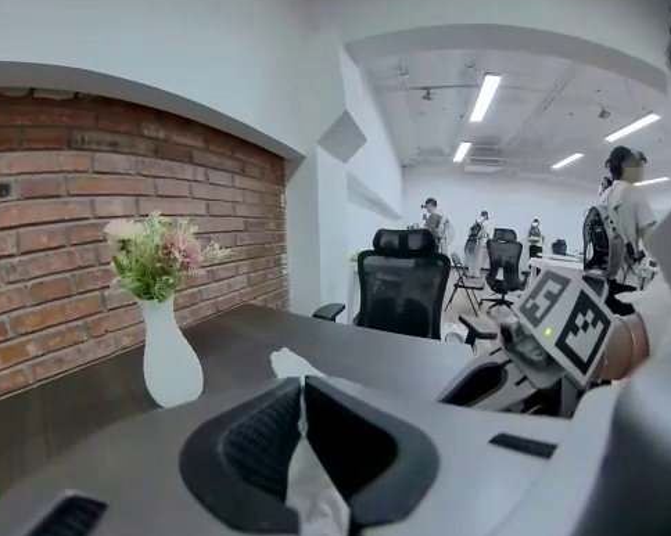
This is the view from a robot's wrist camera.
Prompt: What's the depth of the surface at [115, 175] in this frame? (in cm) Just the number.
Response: 33.1

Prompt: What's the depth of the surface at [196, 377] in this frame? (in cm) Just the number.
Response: 28.9

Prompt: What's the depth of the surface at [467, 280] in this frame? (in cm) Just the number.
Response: 313.9

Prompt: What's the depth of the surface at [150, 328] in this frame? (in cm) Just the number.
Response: 23.4

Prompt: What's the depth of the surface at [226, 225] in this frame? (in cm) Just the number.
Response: 70.6

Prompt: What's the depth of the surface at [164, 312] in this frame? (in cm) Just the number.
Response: 24.4

